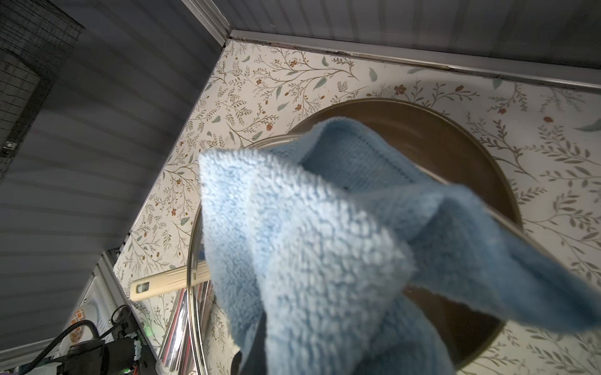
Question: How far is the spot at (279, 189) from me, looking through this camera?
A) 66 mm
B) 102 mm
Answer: A) 66 mm

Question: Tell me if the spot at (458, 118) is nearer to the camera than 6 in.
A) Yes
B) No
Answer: B) No

